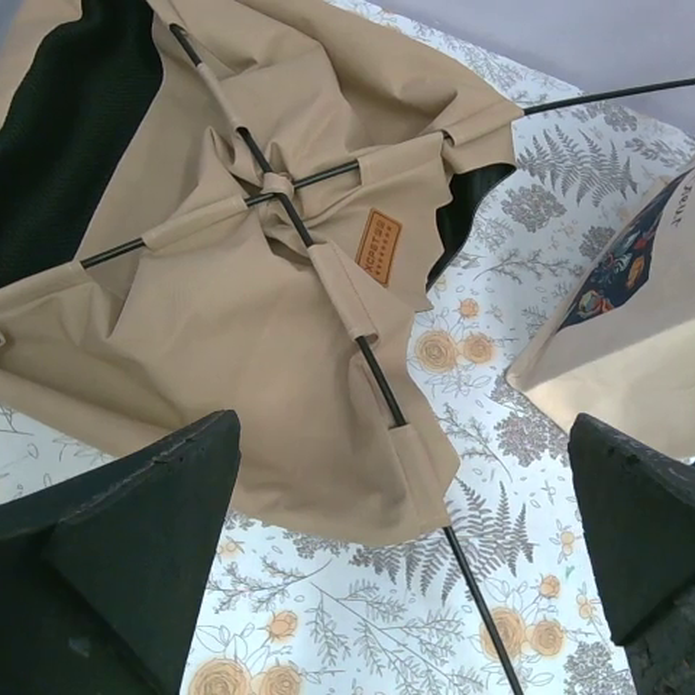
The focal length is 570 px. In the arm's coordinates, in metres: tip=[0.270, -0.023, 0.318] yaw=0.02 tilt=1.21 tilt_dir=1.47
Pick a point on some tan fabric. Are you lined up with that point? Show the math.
Tan fabric: pixel (220, 317)
Where the gripper would land if it went straight down: (291, 496)
Offset right in the image ≈ -0.058 m
Offset up in the image ≈ 0.116 m
Image right, in the arm's axes = (cos(yaw), sin(yaw)) = (cos(0.02), sin(0.02)) = (1.000, 0.020)
Image up, in the arm's axes = (-sin(yaw), cos(yaw)) = (-0.020, 1.000)
Move = offset right × image right + offset up × image up = -0.058 × (1.000, 0.020) + 0.116 × (-0.020, 1.000) = (-0.060, 0.115) m
Goal = tip + move = (0.270, -0.023) + (-0.060, 0.115) = (0.210, 0.092) m
Length of the move = √((-0.060)² + 0.115²) = 0.130 m
Lined up (within 0.02 m)? 0.130 ≥ 0.02, so no
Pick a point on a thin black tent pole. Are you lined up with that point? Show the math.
Thin black tent pole: pixel (178, 32)
Where the gripper would land if it went straight down: (291, 496)
Offset right in the image ≈ -0.114 m
Offset up in the image ≈ 0.337 m
Image right, in the arm's axes = (cos(yaw), sin(yaw)) = (cos(0.02), sin(0.02)) = (1.000, 0.020)
Image up, in the arm's axes = (-sin(yaw), cos(yaw)) = (-0.020, 1.000)
Move = offset right × image right + offset up × image up = -0.114 × (1.000, 0.020) + 0.337 × (-0.020, 1.000) = (-0.121, 0.335) m
Goal = tip + move = (0.270, -0.023) + (-0.121, 0.335) = (0.149, 0.312) m
Length of the move = √((-0.121)² + 0.335²) = 0.356 m
Lined up (within 0.02 m)? 0.356 ≥ 0.02, so no
